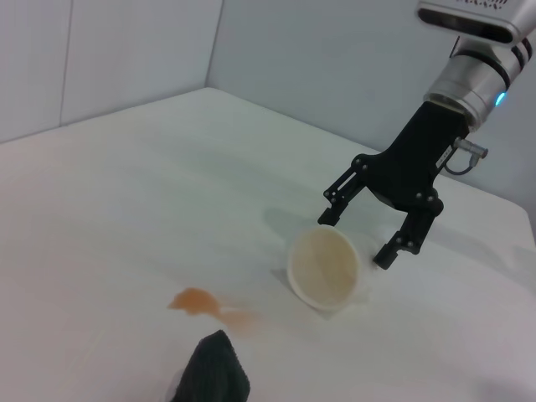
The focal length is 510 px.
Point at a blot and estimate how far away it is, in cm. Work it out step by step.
Position in the image: (196, 301)
Edges: (176, 295), (252, 322)
Size in pixels = √((252 − 176)² + (322 − 295)²) = 81 px
True size ≈ 6.4 cm
Depth = focal length × true size / size in pixels = 510 × 6.4 / 81 = 40.3 cm
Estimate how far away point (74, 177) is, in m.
0.524
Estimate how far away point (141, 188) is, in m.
0.544
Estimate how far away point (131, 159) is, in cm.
59.8
